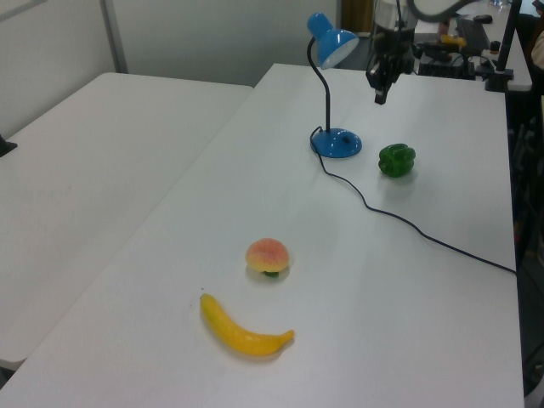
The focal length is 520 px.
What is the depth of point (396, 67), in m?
1.129
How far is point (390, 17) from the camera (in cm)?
102.7
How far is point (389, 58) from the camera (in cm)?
110.1
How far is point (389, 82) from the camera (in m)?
1.151
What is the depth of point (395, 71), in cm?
113.7
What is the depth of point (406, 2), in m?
1.004
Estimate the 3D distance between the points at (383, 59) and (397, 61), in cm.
4.7
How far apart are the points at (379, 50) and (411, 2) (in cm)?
17.0
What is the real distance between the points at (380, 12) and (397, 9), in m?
0.038
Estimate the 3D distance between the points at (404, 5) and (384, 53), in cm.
10.4
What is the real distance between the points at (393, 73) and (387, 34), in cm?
10.3
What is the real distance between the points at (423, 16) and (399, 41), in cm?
13.9
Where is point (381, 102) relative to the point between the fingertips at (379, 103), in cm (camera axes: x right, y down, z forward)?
0.1, 0.0, -1.1
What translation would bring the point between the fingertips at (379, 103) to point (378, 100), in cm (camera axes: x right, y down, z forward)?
-0.5, -0.2, -1.7
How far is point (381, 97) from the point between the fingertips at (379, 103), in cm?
2.4
